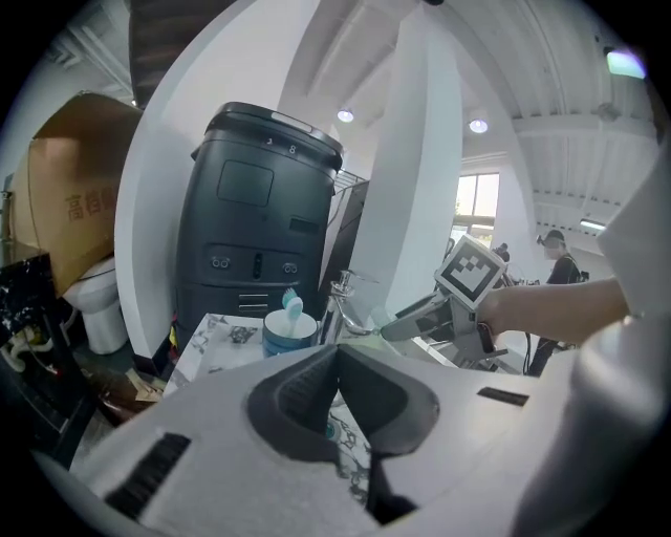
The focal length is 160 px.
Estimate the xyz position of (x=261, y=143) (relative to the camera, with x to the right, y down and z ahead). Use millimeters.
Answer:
(-230, -392, 396)

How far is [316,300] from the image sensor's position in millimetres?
725

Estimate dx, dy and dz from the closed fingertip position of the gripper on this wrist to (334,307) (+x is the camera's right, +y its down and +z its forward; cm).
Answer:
(-0.8, 1.1, 14.2)

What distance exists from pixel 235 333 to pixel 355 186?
35.62 inches

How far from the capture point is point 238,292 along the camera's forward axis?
1.564ft

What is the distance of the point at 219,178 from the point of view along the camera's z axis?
373 millimetres

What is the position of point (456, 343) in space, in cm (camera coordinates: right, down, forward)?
(15.8, 9.8, 16.5)

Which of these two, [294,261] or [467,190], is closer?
[294,261]

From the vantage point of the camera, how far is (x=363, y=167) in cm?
524.3

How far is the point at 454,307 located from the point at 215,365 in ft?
1.122

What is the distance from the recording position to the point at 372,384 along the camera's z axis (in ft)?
0.234

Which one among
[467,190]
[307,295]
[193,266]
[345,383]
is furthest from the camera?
[467,190]

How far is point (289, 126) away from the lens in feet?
1.229

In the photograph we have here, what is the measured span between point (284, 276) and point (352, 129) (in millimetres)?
6160

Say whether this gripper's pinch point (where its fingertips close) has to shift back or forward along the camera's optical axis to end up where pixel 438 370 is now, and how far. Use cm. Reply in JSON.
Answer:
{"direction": "back", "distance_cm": 4.7}

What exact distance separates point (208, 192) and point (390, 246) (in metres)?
0.552

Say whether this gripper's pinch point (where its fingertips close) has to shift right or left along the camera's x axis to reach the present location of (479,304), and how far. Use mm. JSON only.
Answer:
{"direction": "right", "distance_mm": 150}

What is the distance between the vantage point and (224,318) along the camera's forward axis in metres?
0.250

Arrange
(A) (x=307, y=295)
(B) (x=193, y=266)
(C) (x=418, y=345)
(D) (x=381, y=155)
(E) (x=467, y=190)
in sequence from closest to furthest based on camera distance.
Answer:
(C) (x=418, y=345)
(B) (x=193, y=266)
(D) (x=381, y=155)
(A) (x=307, y=295)
(E) (x=467, y=190)

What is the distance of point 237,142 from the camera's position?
1.188 ft

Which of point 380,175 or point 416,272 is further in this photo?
point 380,175

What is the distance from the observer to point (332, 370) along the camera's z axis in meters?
0.095

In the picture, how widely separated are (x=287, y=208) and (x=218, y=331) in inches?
16.54

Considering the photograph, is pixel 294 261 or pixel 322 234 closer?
pixel 294 261

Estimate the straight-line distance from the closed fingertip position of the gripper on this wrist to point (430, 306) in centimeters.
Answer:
14.3

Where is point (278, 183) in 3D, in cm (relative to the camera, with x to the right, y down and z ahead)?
(-18.3, -27.6, 46.4)

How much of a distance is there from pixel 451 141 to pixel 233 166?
2.224 feet
